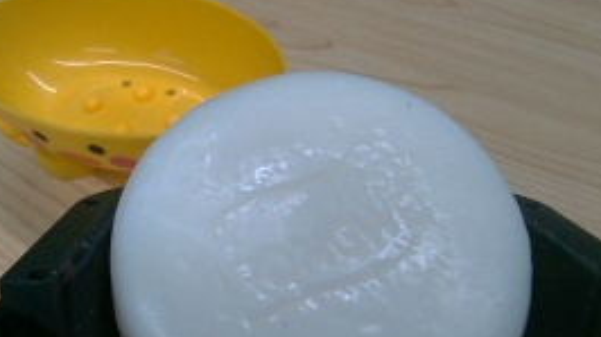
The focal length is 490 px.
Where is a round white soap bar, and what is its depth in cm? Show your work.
Position in the image: (321, 252)
Endpoints: (114, 271), (529, 271)
Apparent size = 529 - 114 = 415 px
True size ~ 6.3 cm
Distance = focal length * true size / apparent size = 490 * 6.3 / 415 = 7.4 cm
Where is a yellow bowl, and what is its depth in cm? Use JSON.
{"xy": [89, 59], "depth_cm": 20.7}
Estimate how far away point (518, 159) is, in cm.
21.3
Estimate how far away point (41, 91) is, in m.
0.201
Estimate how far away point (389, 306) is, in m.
0.068
